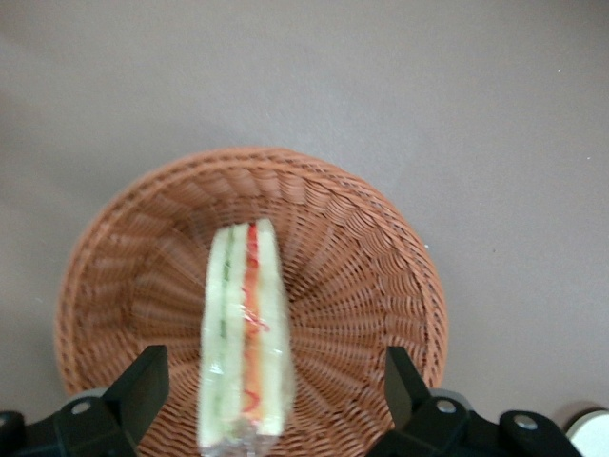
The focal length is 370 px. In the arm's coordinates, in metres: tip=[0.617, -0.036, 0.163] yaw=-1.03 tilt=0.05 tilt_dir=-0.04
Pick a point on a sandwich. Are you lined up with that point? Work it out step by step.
Sandwich: at (246, 333)
Going straight down, the gripper lands at: (285, 292)
Offset right in the image ≈ -0.023 m
Offset up in the image ≈ -0.019 m
Image right, in the arm's axes = (cos(yaw), sin(yaw)) = (cos(-1.03), sin(-1.03)) = (0.515, -0.857)
Image up, in the arm's axes = (-sin(yaw), cos(yaw)) = (0.857, 0.515)
Move = offset right × image right + offset up × image up = -0.023 × (0.515, -0.857) + (-0.019) × (0.857, 0.515) = (-0.028, 0.010) m
Target = tip + move = (0.617, -0.036) + (-0.028, 0.010) = (0.589, -0.026) m
Length of the move = √((-0.028)² + 0.010²) = 0.030 m
Lined up (within 0.02 m)? 0.030 ≥ 0.02, so no
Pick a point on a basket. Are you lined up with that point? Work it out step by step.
Basket: at (352, 275)
Going straight down, the gripper lands at: (285, 292)
Offset right in the image ≈ 0.056 m
Offset up in the image ≈ -0.002 m
Image right, in the arm's axes = (cos(yaw), sin(yaw)) = (cos(-1.03), sin(-1.03)) = (0.515, -0.857)
Image up, in the arm's axes = (-sin(yaw), cos(yaw)) = (0.857, 0.515)
Move = offset right × image right + offset up × image up = 0.056 × (0.515, -0.857) + (-0.002) × (0.857, 0.515) = (0.027, -0.049) m
Target = tip + move = (0.617, -0.036) + (0.027, -0.049) = (0.644, -0.085) m
Length of the move = √(0.027² + (-0.049)²) = 0.056 m
Lined up (within 0.02 m)? 0.056 ≥ 0.02, so no
